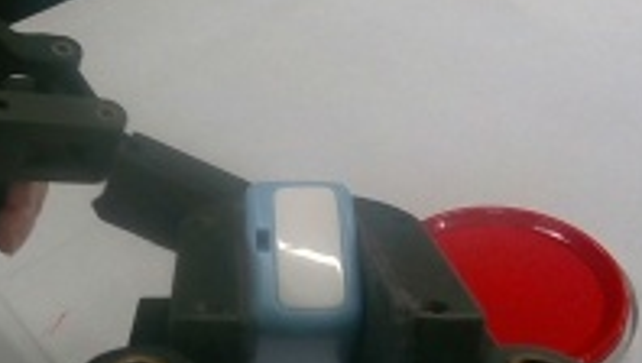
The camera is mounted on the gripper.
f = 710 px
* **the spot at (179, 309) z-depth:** 0.073 m
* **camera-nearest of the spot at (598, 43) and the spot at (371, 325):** the spot at (371, 325)
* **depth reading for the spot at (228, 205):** 0.100 m
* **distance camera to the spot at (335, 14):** 0.433 m
